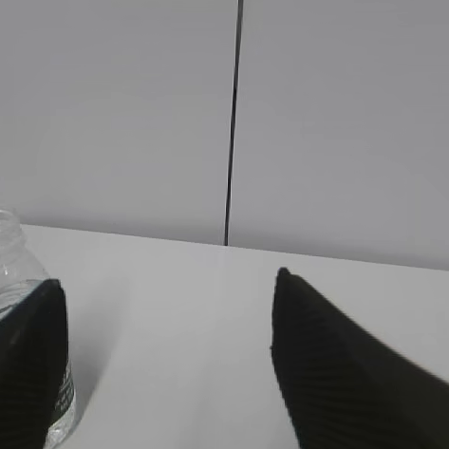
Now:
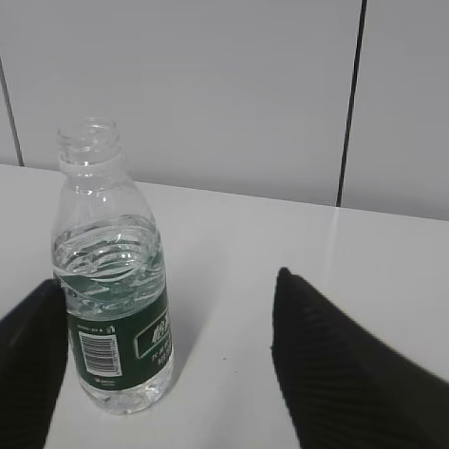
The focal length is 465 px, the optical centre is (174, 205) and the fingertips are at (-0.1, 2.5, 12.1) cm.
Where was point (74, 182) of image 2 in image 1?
out of view
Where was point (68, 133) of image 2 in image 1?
out of view
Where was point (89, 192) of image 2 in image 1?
out of view
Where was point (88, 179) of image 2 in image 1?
out of view
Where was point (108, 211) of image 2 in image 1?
[10, 280]
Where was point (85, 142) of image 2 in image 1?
out of view
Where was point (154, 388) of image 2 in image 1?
[59, 430]
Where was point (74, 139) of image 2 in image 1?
out of view
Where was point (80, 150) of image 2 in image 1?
out of view
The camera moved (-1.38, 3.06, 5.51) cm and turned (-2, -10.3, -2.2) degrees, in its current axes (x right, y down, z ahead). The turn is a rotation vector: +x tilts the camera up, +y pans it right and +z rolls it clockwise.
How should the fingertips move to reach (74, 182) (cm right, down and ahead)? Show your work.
In image 1: out of view, so can't triangulate
Estimated depth ≈ 23.0 cm
Right of the camera = (x − centre x) × depth ÷ focal length = (74 − 174) × 23.0 ÷ 465 = -4.9 cm
Down from the camera = (y − centre y) × depth ÷ focal length = (182 − 205) × 23.0 ÷ 465 = -1.1 cm
Offset = (right, down, depth) − fingertips = (-4.9, -1.1, 23.0) − (-0.1, 2.5, 12.1) = (-4.8, -3.6, 10.9) cm
Would the fingertips close on that exact spot? no
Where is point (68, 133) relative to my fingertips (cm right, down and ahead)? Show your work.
In image 1: out of view, so can't triangulate
Estimated depth ≈ 22.6 cm
Right of the camera = (x − centre x) × depth ÷ focal length = (68 − 174) × 22.6 ÷ 465 = -5.2 cm
Down from the camera = (y − centre y) × depth ÷ focal length = (133 − 205) × 22.6 ÷ 465 = -3.5 cm
Offset = (right, down, depth) − fingertips = (-5.2, -3.5, 22.6) − (-0.1, 2.5, 12.1) = (-5.1, -6.0, 10.5) cm
Would the fingertips close on that exact spot? no
